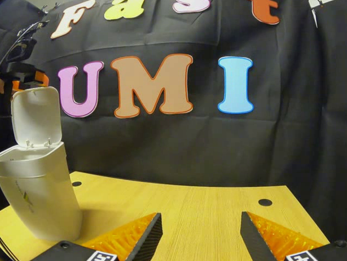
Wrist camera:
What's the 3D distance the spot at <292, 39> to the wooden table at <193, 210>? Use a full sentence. The straight-line distance between the spot at <292, 39> and the wooden table at <193, 210> is 93.3 cm.
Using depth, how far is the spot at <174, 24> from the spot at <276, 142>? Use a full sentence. The spot at <174, 24> and the spot at <276, 142> are 76.6 cm apart.
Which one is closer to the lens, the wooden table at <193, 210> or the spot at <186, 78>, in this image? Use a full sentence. Of the wooden table at <193, 210> and the spot at <186, 78>, the one in front from the camera's view is the wooden table at <193, 210>.
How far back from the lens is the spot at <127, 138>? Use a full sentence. From the lens, the spot at <127, 138> is about 80.2 cm away.
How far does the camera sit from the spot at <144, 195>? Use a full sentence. The camera is separated from the spot at <144, 195> by 65.3 cm.
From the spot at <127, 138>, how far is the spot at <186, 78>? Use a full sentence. Going straight from the spot at <127, 138> to the spot at <186, 78> covers 39.1 cm.
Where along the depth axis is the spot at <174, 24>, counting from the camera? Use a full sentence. The spot at <174, 24> appears at a camera distance of 70.6 cm.
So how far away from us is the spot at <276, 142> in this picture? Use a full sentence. The depth of the spot at <276, 142> is 69.7 cm.
